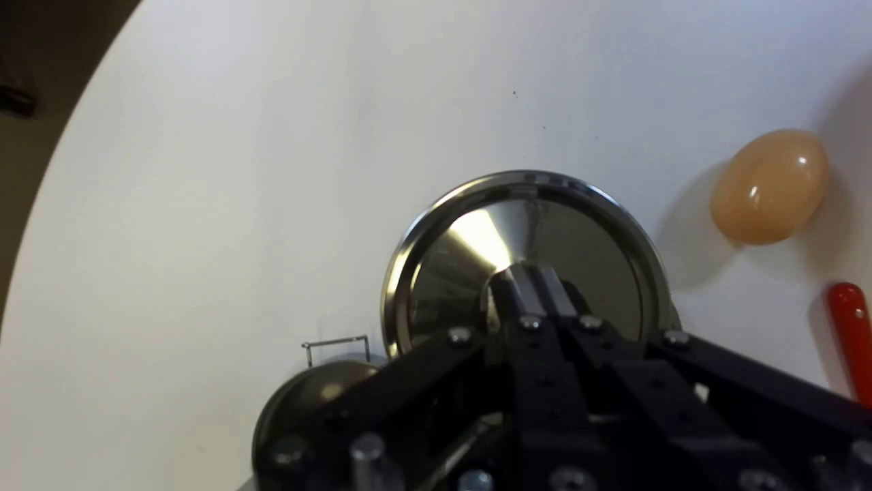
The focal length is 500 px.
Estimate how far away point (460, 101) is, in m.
0.28
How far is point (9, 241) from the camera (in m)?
1.12
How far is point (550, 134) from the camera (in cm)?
27.4
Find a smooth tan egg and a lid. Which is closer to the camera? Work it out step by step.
Smooth tan egg: pixel (770, 187), depth ≈ 23.4 cm
Lid: pixel (545, 232), depth ≈ 18.4 cm
Compare the depths: 18.4 < 23.4
Answer: lid
